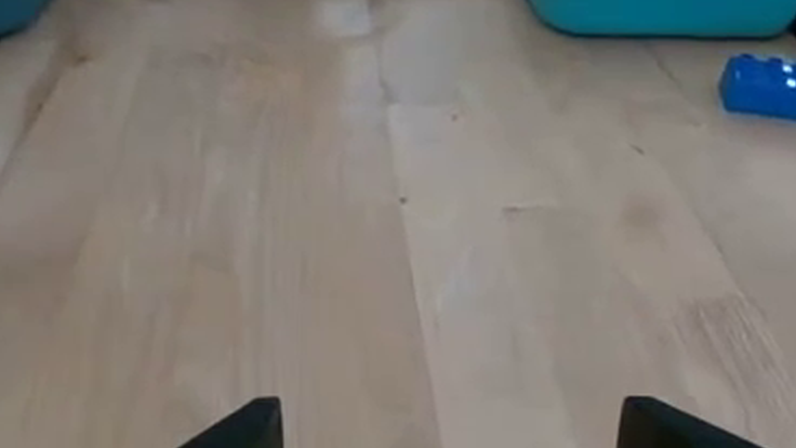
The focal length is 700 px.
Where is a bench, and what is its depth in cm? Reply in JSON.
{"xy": [511, 236], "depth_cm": 30.6}
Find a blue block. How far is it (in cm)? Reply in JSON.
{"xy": [786, 85], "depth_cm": 38.6}
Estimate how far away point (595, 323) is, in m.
0.271
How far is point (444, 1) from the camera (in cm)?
49.5
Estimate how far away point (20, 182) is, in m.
0.319
